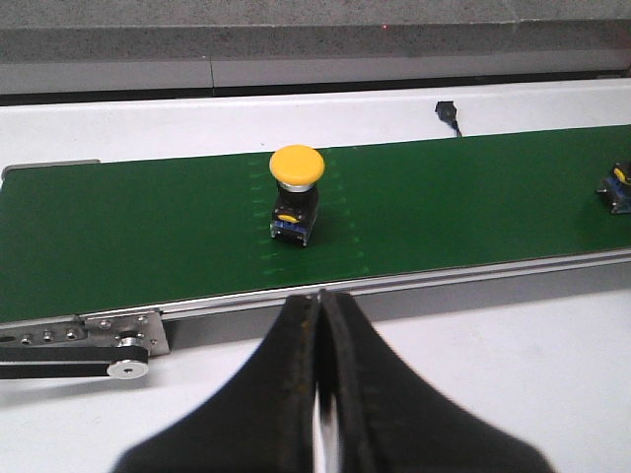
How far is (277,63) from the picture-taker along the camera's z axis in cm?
58.9

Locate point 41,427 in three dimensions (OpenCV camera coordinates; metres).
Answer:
(-0.195, 0.151, 0.345)

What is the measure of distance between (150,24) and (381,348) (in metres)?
0.53

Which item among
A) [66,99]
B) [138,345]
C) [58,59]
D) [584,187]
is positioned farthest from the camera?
[66,99]

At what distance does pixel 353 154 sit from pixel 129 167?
200 millimetres

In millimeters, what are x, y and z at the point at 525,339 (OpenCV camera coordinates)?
(178, 106, 414)

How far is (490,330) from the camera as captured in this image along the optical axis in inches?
16.44

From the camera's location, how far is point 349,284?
362mm

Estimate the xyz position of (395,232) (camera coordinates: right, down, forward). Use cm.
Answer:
(6.5, 1.4, 39.4)

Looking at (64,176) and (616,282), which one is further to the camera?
(616,282)

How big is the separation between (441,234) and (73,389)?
0.31 metres

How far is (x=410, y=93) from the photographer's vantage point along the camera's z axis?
0.64 metres

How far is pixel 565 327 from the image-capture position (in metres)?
0.42

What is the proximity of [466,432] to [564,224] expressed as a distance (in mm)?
395

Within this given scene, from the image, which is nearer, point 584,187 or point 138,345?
point 138,345

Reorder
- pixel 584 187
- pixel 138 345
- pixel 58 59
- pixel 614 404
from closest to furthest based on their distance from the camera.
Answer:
pixel 138 345 → pixel 614 404 → pixel 584 187 → pixel 58 59

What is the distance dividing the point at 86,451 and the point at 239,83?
42.8 centimetres

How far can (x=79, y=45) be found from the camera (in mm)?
526

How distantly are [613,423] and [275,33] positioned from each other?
48.9cm

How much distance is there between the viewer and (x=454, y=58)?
0.63 metres

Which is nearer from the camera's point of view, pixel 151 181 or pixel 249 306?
pixel 249 306

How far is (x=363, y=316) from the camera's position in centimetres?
10.2

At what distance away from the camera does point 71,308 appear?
0.33m
